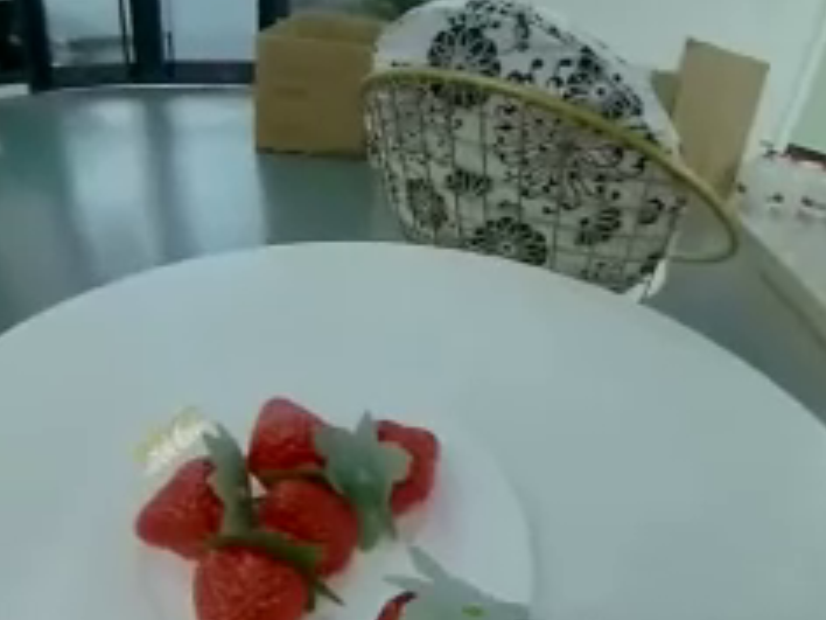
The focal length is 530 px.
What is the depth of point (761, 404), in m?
0.262
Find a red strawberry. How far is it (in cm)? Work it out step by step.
Pixel: (299, 506)
Edges: (275, 488), (351, 555)
Size in the image = √((351 - 275)² + (555 - 488)²) = 101 px
True size ≈ 3.2 cm
Depth = focal length · true size / size in the image = 530 · 3.2 / 101 = 16.8 cm
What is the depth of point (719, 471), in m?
0.223
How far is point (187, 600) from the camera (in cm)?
14.8
